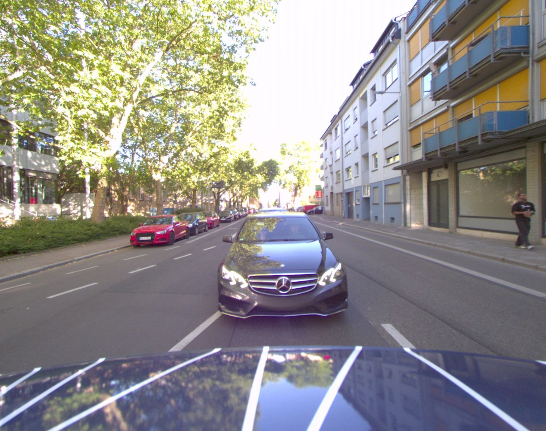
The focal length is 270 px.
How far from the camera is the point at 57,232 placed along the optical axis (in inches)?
465

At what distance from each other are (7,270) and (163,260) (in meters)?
4.33

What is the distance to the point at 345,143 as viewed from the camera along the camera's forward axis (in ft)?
103

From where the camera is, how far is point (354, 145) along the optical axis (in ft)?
92.4

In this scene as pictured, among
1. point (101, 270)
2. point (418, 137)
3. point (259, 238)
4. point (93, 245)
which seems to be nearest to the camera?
point (259, 238)

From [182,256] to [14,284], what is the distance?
4531 mm

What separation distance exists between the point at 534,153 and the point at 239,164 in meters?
27.2

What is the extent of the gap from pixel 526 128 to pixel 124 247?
16385 mm

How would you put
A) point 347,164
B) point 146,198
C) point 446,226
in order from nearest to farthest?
point 446,226
point 347,164
point 146,198

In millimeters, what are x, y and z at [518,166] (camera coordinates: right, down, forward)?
(9553, -1909, 10841)

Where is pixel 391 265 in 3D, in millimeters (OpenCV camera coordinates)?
(3369, 1418, 7892)

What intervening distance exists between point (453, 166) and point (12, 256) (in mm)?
18329

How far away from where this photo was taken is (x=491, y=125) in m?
9.14

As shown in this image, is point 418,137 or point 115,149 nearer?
point 115,149

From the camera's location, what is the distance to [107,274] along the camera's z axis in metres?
7.59

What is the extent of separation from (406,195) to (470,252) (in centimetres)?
895

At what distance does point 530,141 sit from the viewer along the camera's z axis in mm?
9159

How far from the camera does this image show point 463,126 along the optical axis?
33.9 ft

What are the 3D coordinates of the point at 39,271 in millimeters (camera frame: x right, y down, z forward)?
(-6906, 1652, 7953)

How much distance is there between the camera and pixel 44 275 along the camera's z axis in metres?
7.88

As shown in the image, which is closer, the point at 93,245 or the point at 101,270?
the point at 101,270

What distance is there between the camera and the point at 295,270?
3650mm

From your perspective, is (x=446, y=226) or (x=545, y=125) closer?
(x=545, y=125)
